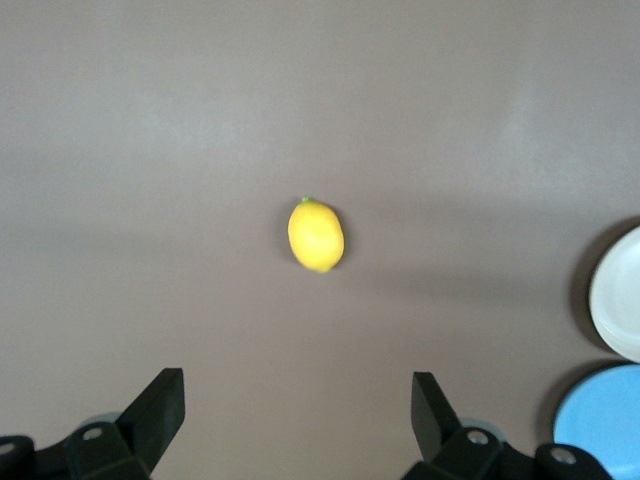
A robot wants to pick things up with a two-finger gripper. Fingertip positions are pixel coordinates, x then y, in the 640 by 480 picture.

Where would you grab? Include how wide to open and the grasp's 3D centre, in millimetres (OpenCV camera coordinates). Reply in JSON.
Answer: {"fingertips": [[283, 243], [349, 228]], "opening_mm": 85, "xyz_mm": [-8, -10, 486]}

